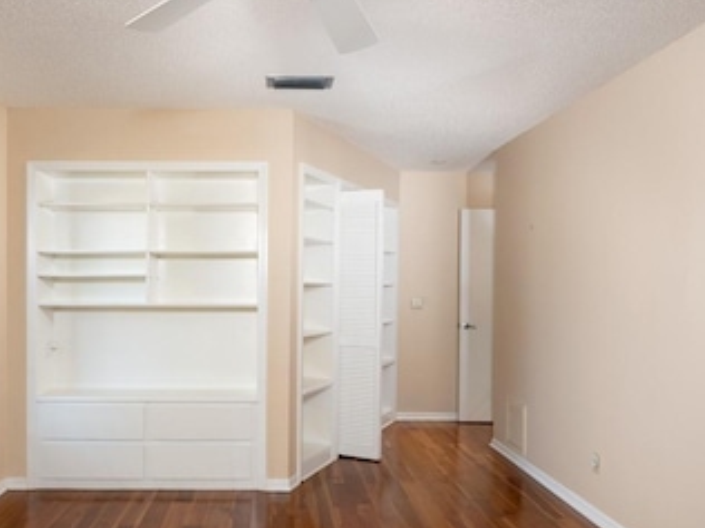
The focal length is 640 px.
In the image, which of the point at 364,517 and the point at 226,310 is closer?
the point at 364,517

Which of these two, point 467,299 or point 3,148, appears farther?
point 467,299

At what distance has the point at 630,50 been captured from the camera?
3416 mm

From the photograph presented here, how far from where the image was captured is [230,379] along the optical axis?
4.50 meters

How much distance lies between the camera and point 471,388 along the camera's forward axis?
666 cm

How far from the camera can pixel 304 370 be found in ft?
16.2

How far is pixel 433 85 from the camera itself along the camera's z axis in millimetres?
3866

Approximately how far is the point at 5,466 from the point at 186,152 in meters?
2.43

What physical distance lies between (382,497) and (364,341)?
1.29 metres

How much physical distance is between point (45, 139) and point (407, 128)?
8.40 ft

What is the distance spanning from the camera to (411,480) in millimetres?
4616

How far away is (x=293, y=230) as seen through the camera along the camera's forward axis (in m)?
4.34

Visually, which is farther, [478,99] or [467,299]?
[467,299]

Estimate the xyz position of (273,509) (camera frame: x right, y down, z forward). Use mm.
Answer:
(-505, 1522, 3871)

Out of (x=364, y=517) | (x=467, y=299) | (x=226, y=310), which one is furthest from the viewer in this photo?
(x=467, y=299)

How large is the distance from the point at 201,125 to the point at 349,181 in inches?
58.5

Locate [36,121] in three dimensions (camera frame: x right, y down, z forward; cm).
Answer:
(-213, -96, 409)

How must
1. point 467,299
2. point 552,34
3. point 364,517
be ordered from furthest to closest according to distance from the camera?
point 467,299 > point 364,517 > point 552,34

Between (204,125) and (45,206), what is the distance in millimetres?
1205

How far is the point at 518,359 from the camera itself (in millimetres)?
5152

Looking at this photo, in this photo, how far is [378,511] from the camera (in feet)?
12.9

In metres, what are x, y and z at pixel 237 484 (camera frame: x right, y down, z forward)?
(-0.79, 1.49, 4.18)

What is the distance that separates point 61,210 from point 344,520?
2.82 metres
